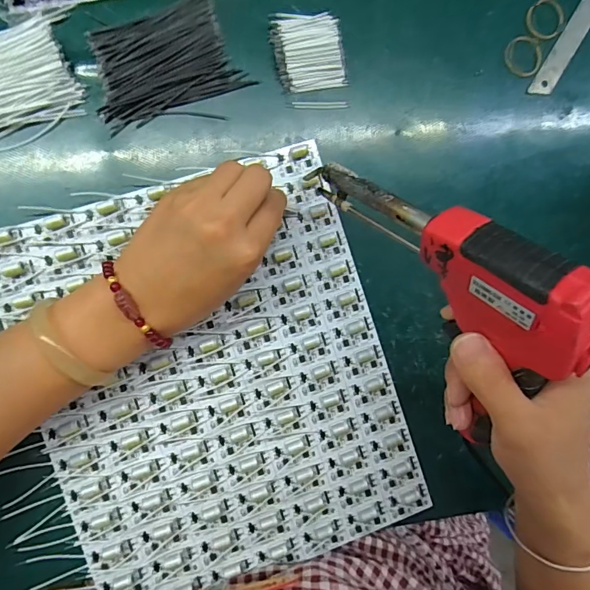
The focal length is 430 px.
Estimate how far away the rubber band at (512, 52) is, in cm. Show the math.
Opposite edges: (523, 35), (523, 78)
True span ~ 3.4 cm
Span in pixels = 78 - 35 = 43 px
Depth = focal length * true span / span in pixels = 430 * 3.4 / 43 = 34.0 cm
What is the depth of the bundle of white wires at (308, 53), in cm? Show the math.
Opposite edges: (307, 14), (307, 92)
True span ~ 5.6 cm
Span in pixels = 92 - 14 = 78 px
Depth = focal length * true span / span in pixels = 430 * 5.6 / 78 = 30.9 cm
